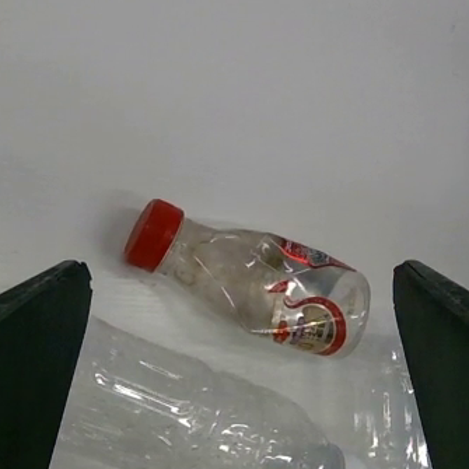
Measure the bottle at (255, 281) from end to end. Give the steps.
Actual span ≈ 14.6 cm
Edge pixels: (131, 235), (366, 322)
Span in the image = √((366 - 131)² + (322 - 235)²) = 251 px
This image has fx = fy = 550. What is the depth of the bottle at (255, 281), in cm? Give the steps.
Depth = focal length · actual span / span in the image = 550 · 14.6 / 251 = 32.0 cm
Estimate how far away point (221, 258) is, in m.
0.312
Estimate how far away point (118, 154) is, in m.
0.328
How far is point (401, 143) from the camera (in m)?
0.454
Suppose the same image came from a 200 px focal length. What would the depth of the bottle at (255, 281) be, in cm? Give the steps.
Depth = focal length · actual span / span in the image = 200 · 14.6 / 251 = 11.6 cm
